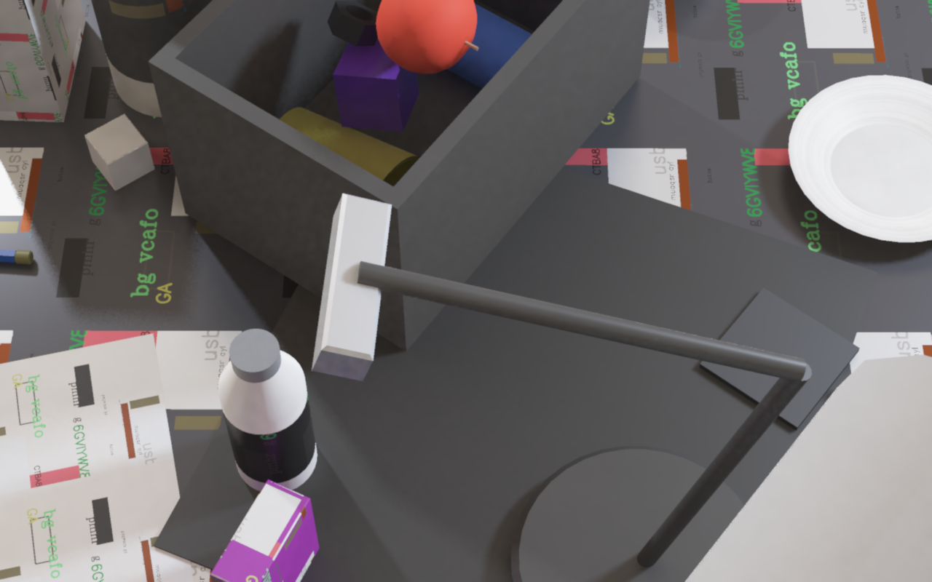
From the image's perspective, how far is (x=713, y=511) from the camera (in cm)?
110.2

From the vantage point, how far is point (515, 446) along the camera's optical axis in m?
1.15

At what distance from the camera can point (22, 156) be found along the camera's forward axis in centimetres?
128.1

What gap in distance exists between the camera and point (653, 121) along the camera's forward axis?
4.257 feet

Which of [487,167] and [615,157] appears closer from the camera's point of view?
[487,167]

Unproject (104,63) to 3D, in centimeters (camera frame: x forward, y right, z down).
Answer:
(132.9, -27.9, -17.6)

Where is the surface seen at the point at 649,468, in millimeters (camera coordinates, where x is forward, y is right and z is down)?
(1119, 119, 115)

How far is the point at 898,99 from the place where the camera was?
1.29 m

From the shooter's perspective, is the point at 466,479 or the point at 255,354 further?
the point at 466,479

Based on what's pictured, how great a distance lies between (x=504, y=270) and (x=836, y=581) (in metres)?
0.78

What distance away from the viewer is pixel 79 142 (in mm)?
1288

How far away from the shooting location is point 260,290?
121.7cm

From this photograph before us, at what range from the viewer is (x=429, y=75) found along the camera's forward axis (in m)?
1.31

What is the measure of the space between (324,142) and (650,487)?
0.33 m

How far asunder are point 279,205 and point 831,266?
15.53 inches

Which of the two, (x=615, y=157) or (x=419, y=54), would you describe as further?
(x=615, y=157)

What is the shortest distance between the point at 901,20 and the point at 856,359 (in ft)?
1.04
